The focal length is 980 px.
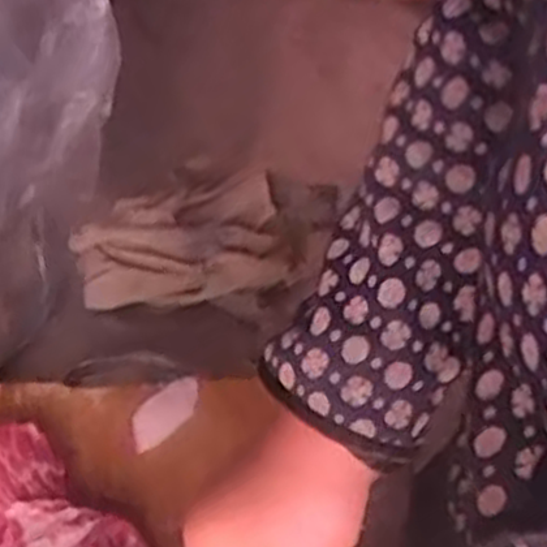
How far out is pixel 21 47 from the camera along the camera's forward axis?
2.116 ft

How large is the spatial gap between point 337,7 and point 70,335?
381mm

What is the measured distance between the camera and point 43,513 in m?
0.55

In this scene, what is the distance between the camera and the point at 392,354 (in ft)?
1.35

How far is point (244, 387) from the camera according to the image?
618 mm

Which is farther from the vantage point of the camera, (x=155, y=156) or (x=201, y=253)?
(x=155, y=156)

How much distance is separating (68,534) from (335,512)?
0.19 meters

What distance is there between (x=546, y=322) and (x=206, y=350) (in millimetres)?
396

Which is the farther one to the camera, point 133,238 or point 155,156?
point 155,156

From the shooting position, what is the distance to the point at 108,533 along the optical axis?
1.787 ft

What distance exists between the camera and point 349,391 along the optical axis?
0.41 m

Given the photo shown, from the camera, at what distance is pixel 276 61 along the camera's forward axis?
0.84 metres

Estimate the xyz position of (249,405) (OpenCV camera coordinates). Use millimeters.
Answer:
(-15, 82, 610)

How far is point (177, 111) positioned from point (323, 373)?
1.435 feet

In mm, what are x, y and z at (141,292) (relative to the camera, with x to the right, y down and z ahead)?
(-91, 13, 674)

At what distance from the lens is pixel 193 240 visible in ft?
2.24

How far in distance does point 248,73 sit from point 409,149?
434 millimetres

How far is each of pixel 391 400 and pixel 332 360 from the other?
3.0 centimetres

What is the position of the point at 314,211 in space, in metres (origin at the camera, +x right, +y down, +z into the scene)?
(0.029, -0.043, 0.741)

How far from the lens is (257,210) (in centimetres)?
72.7

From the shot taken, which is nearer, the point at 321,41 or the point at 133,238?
the point at 133,238
